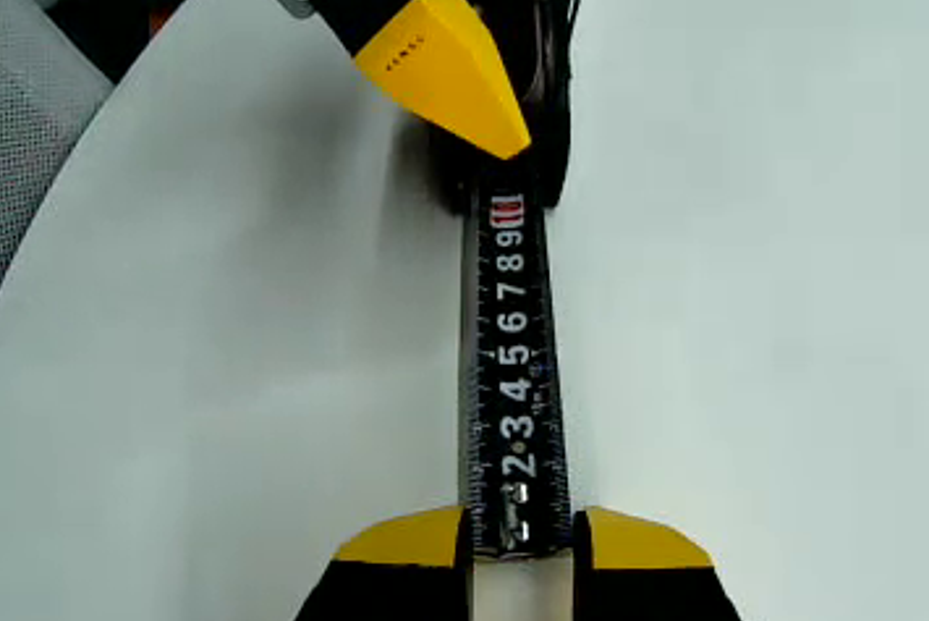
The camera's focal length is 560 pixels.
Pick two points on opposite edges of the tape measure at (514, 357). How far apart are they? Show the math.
Real span ≈ 2.2 cm
Edge pixels: (464, 357), (556, 357)
Span in pixels = 556 - 464 = 92 px
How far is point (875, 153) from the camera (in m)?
0.200
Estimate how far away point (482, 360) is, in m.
0.132
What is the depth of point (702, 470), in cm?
13.0
